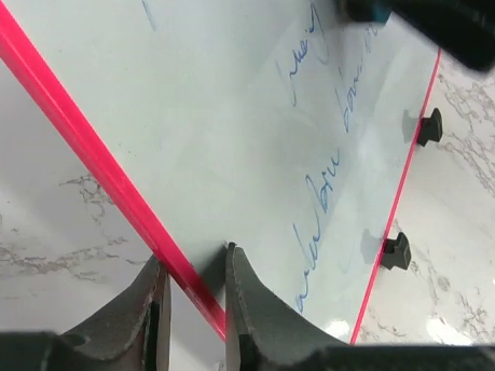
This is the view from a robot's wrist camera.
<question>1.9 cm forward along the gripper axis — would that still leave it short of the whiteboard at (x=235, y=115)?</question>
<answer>yes</answer>
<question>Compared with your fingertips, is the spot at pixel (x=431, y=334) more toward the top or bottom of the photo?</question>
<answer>bottom</answer>
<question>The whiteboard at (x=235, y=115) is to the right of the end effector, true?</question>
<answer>yes</answer>
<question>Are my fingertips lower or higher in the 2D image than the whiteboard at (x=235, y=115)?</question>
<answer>lower</answer>
